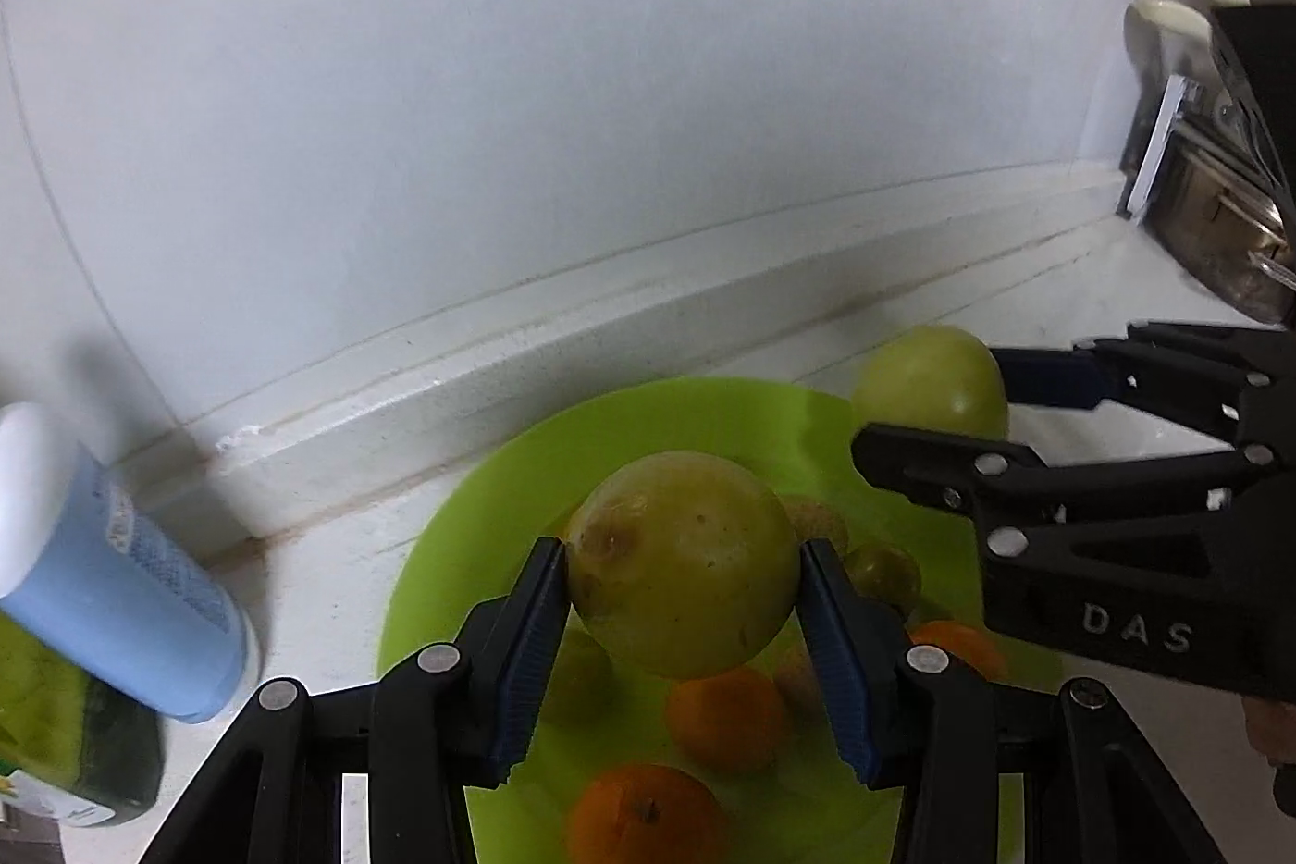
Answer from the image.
Input: Any idea how wide the large yellow-green round fruit located at x=685, y=569 is? Give it in centimetres. A rough figure will do.
Output: About 4 centimetres.
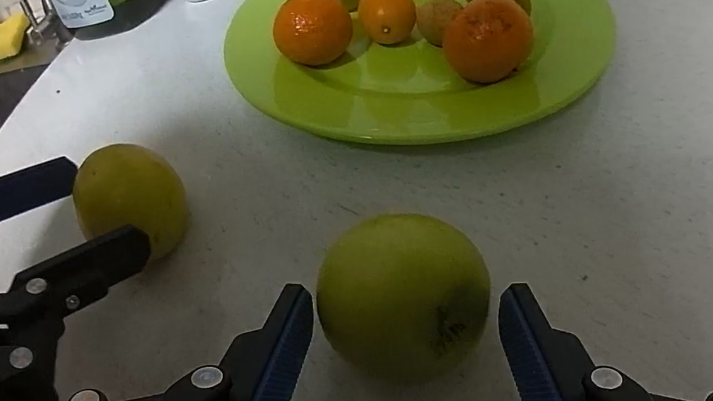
Input: Any idea how wide the green apple located at x=401, y=284 is? Give it in centimetres. A rough figure will do.
Output: About 4 centimetres.
